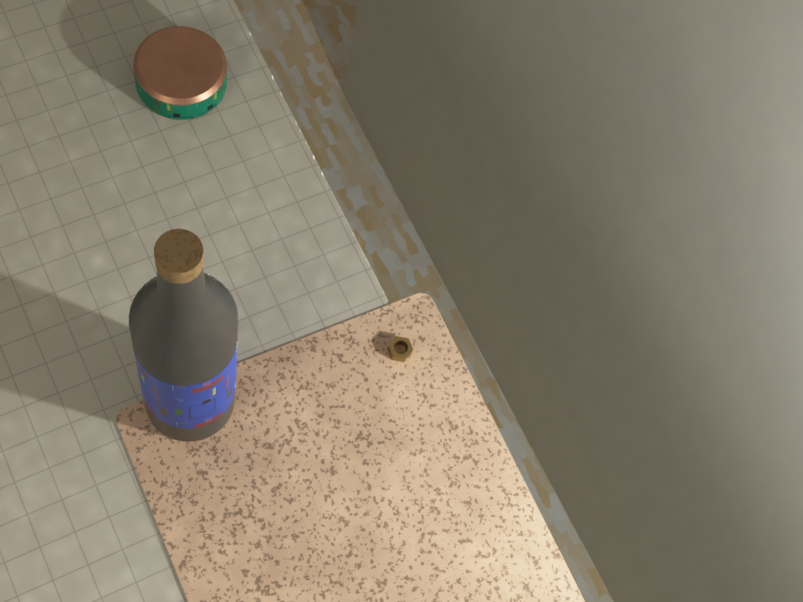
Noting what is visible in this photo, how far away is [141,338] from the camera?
0.820 metres

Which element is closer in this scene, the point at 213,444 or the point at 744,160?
the point at 213,444

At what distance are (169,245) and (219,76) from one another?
399 millimetres

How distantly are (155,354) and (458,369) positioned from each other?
0.323 m

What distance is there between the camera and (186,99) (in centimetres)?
108.2

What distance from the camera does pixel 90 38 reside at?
113.1 cm

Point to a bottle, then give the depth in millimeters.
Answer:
[185,342], 808 millimeters

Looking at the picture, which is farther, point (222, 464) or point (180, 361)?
point (222, 464)

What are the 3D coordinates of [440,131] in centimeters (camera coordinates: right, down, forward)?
(5.8, -25.3, 178.4)

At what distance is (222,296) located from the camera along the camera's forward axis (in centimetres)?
82.5

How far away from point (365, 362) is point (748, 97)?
1.378 ft

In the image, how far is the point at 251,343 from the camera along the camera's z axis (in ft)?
3.408

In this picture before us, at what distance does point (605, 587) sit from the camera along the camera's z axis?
1.866 metres

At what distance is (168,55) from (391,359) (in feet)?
1.142

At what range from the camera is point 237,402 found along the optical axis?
3.330ft

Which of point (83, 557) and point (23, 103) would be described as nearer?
point (83, 557)

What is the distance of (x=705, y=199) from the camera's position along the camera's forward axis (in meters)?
1.204

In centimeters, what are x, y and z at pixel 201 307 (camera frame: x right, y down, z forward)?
(-13.3, 0.4, 79.3)
